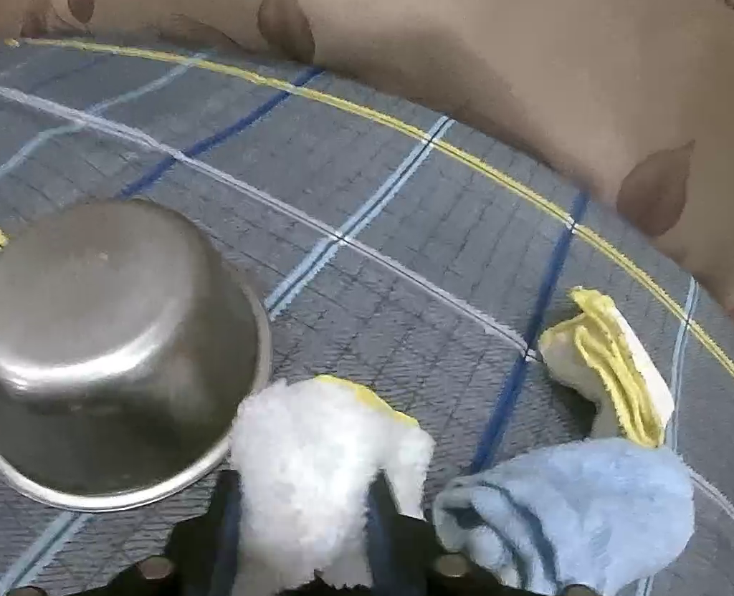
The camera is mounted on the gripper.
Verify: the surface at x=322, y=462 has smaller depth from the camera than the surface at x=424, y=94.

yes

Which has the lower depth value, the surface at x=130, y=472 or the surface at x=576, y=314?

surface at x=130, y=472

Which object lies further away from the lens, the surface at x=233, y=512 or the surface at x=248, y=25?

surface at x=248, y=25

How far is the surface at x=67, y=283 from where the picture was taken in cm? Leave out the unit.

11.4

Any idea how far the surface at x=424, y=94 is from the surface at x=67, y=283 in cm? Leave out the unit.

25.7

